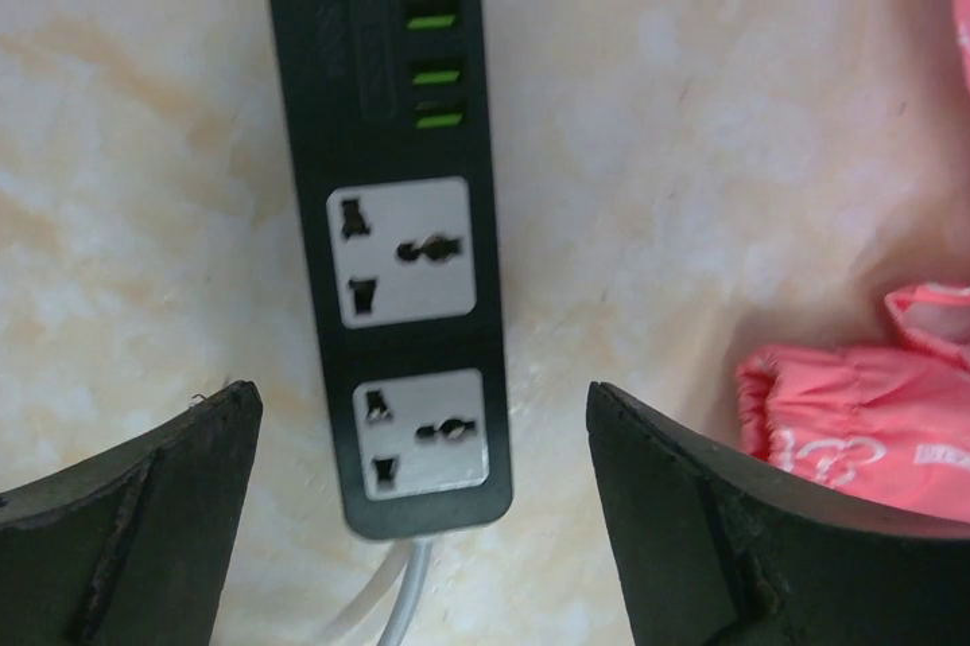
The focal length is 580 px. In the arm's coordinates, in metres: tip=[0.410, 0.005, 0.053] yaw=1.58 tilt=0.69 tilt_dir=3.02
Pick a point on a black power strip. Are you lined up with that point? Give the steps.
Black power strip: at (377, 57)
Spot straight below the gripper: (420, 393)
Gap right in the image ≈ -0.010 m
Gap up in the image ≈ 0.082 m
Image right, in the arm's axes = (cos(yaw), sin(yaw)) = (cos(1.58), sin(1.58)) = (-0.009, 1.000)
Image up, in the arm's axes = (-sin(yaw), cos(yaw)) = (-1.000, -0.009)
Move = gap right · image right + gap up · image up = -0.010 · (-0.009, 1.000) + 0.082 · (-1.000, -0.009) = (-0.082, -0.011) m
New position = tip + move = (0.410, 0.005) + (-0.082, -0.011) = (0.328, -0.006) m
Distance to move = √((-0.082)² + (-0.011)²) = 0.083 m
Lined up (within 0.02 m)? 0.083 ≥ 0.02, so no
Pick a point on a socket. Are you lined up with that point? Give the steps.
Socket: at (402, 221)
Spot straight below the gripper: (420, 393)
Gap right in the image ≈ -0.005 m
Gap up in the image ≈ 0.044 m
Image right, in the arm's axes = (cos(yaw), sin(yaw)) = (cos(1.58), sin(1.58)) = (-0.009, 1.000)
Image up, in the arm's axes = (-sin(yaw), cos(yaw)) = (-1.000, -0.009)
Move = gap right · image right + gap up · image up = -0.005 · (-0.009, 1.000) + 0.044 · (-1.000, -0.009) = (-0.044, -0.005) m
New position = tip + move = (0.410, 0.005) + (-0.044, -0.005) = (0.366, 0.000) m
Distance to move = √((-0.044)² + (-0.005)²) = 0.044 m
Lined up (within 0.02 m)? 0.044 ≥ 0.02, so no
